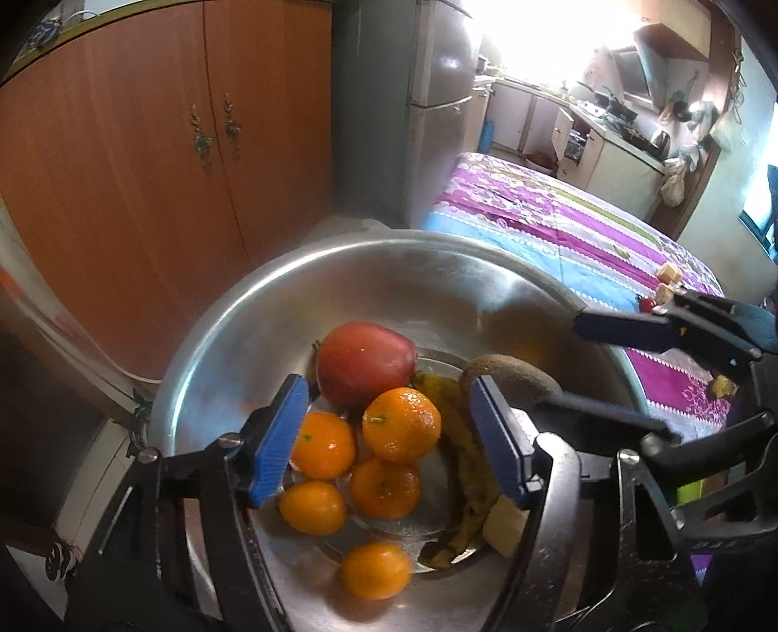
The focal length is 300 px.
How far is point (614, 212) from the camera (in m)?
0.48
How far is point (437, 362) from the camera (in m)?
0.24
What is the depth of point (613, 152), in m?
1.11
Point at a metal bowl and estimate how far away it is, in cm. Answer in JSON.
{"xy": [466, 299], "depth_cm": 22.6}
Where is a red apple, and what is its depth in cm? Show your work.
Location: (363, 360)
Edges: (316, 361), (414, 369)
Size in the image = √((414 − 316)² + (369 − 361)²) = 98 px
Real size ≈ 6.1 cm
Distance from the camera = focal length × real size / size in the image = 300 × 6.1 / 98 = 18.7 cm
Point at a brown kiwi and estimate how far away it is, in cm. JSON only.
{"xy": [522, 382], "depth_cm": 15.8}
